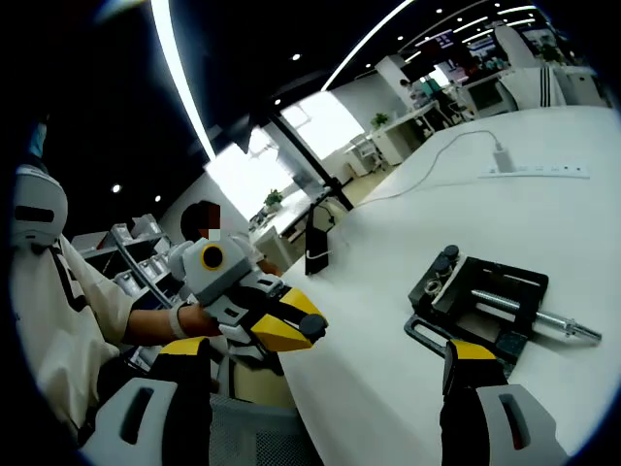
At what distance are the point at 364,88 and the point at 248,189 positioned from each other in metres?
3.848

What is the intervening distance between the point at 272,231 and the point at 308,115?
334.0 cm

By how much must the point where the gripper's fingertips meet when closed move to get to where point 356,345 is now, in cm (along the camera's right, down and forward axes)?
(4.6, 8.0, 14.3)

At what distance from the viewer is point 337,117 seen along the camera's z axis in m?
4.094

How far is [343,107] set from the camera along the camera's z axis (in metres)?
4.057

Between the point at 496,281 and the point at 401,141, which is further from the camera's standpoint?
the point at 401,141

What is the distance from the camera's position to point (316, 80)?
3483 mm

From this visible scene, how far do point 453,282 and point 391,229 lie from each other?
282 mm

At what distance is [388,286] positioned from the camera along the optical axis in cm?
32.3

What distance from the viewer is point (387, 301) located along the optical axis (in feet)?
0.978

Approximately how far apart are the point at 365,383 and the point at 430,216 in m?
0.341

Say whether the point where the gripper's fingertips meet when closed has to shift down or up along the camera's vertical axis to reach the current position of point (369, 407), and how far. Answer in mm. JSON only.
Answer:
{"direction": "down", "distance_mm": 119}

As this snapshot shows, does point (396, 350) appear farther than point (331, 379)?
No

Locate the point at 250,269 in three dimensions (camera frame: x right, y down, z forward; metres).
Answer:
(-0.083, 0.027, 0.232)

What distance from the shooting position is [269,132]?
3.618 meters

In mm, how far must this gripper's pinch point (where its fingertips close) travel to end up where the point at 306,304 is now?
42

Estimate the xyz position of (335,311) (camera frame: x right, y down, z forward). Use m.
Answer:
(0.025, 0.119, 0.364)

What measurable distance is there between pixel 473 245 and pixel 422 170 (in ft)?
1.473

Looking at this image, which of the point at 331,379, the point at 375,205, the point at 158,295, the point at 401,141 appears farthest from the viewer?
the point at 401,141

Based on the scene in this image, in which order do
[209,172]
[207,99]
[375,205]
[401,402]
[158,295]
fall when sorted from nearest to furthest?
[401,402] → [375,205] → [158,295] → [207,99] → [209,172]

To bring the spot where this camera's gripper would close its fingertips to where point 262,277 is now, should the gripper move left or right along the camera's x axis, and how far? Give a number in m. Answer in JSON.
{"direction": "left", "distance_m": 0.068}

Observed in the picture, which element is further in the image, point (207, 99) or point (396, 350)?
point (207, 99)

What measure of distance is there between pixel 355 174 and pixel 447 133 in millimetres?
3878

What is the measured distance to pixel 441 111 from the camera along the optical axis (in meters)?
2.542

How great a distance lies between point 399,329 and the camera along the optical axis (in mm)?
243

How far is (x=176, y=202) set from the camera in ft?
11.498

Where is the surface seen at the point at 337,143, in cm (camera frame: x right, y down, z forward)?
(34.6, -230.7, 421.3)
